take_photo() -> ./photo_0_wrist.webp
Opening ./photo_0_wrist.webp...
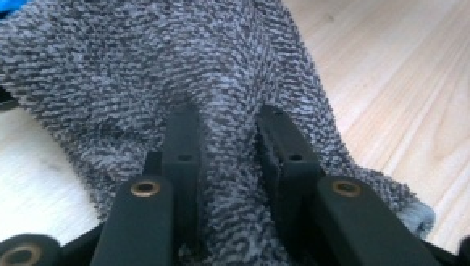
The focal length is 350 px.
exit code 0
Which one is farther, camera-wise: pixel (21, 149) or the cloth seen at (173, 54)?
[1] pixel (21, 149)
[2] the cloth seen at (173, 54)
[1]
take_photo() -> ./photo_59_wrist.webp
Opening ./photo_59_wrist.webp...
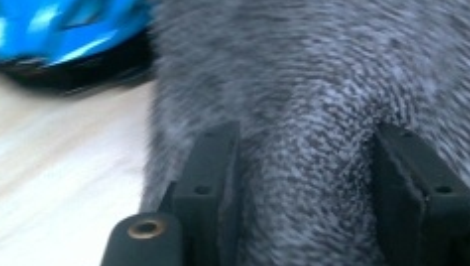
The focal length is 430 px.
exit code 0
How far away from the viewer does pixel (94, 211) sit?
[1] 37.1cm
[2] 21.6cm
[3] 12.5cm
[3]
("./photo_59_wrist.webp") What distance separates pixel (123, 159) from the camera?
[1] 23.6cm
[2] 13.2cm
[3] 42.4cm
[2]
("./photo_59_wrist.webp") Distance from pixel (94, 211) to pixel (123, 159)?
1.7cm
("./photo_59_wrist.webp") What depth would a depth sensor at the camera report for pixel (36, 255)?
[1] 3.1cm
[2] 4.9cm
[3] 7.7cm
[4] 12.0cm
[4]
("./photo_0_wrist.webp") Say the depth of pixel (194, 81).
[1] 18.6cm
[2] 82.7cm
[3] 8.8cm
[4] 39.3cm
[3]
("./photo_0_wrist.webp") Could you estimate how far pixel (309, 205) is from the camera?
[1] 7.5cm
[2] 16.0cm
[1]
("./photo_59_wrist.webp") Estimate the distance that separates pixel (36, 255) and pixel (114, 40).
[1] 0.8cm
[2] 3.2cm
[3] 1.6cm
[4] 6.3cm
[4]
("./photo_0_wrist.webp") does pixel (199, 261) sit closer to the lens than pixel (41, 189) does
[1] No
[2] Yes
[2]
